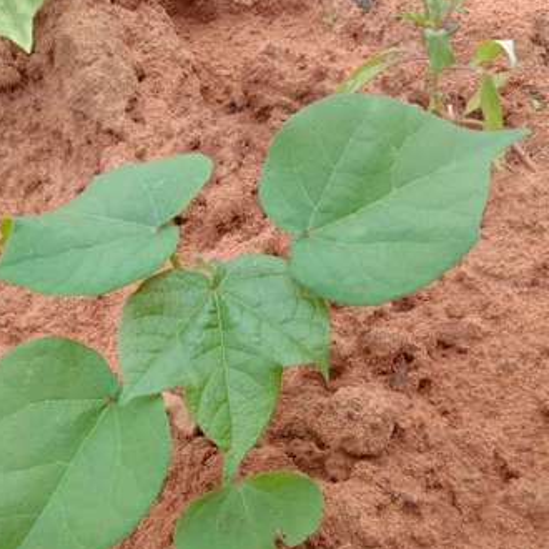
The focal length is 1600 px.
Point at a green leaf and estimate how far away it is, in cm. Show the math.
Position in the image: (378, 195)
Edge pixels: (265, 208), (521, 135)
Size in pixels = √((521 − 265)² + (208 − 135)²) = 266 px
Physical size ≈ 7.2 cm
Depth = focal length × physical size / size in pixels = 1600 × 7.2 / 266 = 43.3 cm
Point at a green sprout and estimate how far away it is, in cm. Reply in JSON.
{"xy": [208, 330], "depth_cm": 42.7}
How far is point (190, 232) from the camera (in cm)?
57.4
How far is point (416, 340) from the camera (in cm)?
52.9
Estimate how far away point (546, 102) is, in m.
0.605
